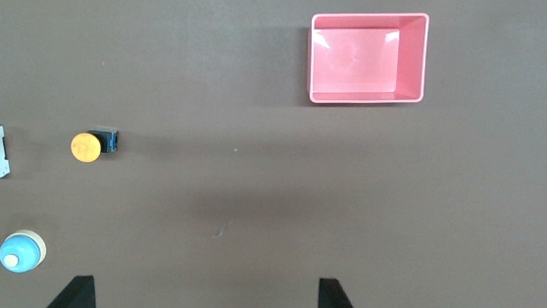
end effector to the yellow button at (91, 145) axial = 0.34 m
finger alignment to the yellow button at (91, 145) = 0.18 m left and 0.03 m up
